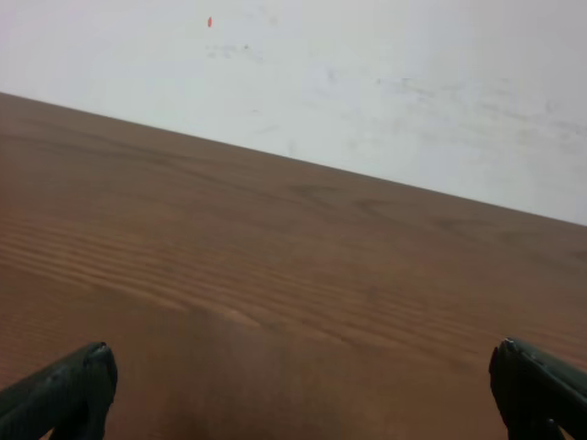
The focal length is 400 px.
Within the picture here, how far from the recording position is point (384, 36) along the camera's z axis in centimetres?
50.0

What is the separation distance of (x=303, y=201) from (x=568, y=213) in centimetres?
42.0

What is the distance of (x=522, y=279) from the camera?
447 mm

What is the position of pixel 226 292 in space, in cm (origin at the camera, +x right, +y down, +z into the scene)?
(-5.7, 6.3, 34.5)

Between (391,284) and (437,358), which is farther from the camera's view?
(391,284)

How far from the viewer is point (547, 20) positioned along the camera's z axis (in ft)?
1.549

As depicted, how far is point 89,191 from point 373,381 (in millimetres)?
351

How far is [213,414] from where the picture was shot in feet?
0.826

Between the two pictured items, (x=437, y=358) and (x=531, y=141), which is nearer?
(x=437, y=358)

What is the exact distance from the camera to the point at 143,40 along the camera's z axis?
53.4 cm

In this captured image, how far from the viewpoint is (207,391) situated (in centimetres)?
26.5

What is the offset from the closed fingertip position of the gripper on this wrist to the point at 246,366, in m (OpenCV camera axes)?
(-0.035, 0.071, 0.191)

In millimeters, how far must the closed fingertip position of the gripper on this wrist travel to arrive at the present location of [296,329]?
236

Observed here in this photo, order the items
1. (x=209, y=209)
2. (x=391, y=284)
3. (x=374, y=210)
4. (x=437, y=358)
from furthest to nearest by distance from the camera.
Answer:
(x=374, y=210) → (x=209, y=209) → (x=391, y=284) → (x=437, y=358)

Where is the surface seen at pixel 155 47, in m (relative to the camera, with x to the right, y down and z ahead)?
(-0.184, -0.232, 0.536)

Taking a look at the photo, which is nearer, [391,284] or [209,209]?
[391,284]

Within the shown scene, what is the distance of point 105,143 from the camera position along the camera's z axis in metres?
0.539

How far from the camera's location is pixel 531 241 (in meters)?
0.530

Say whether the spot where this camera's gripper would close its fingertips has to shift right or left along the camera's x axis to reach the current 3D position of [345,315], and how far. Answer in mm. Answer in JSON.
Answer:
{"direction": "right", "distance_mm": 44}

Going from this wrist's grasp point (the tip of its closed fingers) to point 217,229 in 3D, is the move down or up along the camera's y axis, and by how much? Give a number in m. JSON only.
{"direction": "up", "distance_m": 0.024}

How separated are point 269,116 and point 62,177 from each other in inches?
10.76

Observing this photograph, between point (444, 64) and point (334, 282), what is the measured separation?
332 mm

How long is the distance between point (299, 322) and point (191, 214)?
7.09 inches

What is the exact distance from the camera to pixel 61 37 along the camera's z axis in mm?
543

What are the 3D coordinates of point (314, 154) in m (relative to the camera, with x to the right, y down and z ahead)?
(0.032, -0.097, 0.592)

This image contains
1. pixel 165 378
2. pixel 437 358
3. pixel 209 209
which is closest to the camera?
pixel 165 378

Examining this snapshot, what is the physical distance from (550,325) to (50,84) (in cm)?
70.6
